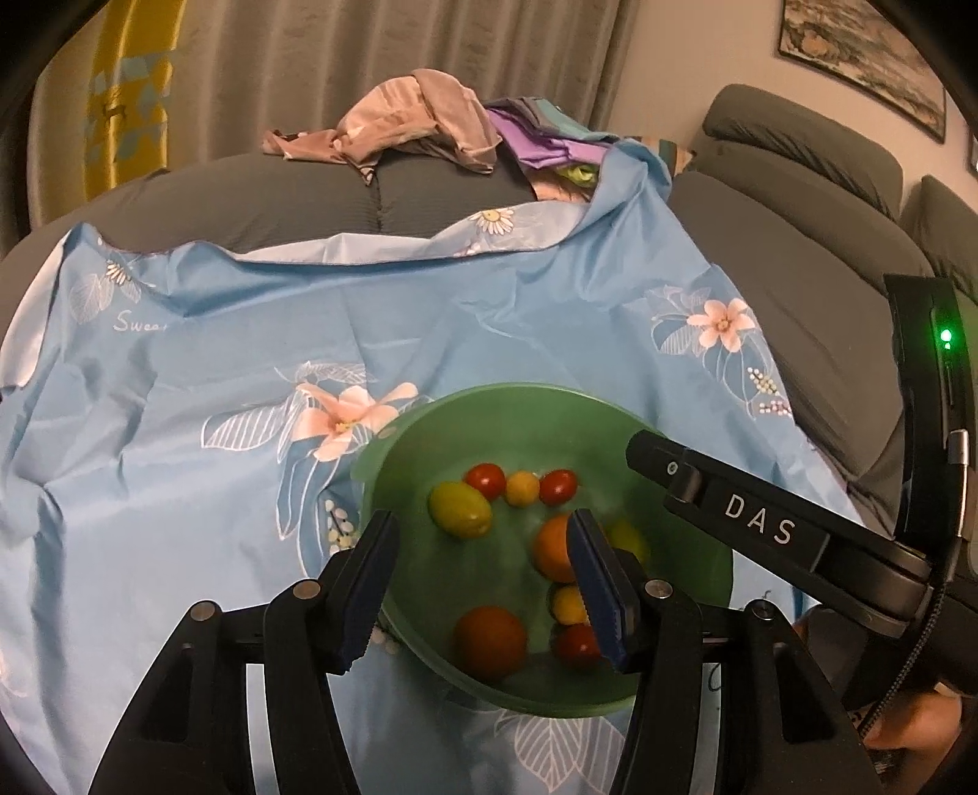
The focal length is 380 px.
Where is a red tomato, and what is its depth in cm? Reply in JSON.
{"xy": [487, 479], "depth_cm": 25.9}
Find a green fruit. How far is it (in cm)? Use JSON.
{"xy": [459, 509], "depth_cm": 23.3}
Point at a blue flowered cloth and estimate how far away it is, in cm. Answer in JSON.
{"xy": [191, 404], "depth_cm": 27.3}
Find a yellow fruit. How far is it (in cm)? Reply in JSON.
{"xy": [521, 484], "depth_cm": 26.4}
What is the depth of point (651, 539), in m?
0.244
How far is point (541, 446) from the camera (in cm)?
28.1
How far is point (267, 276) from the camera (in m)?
0.430
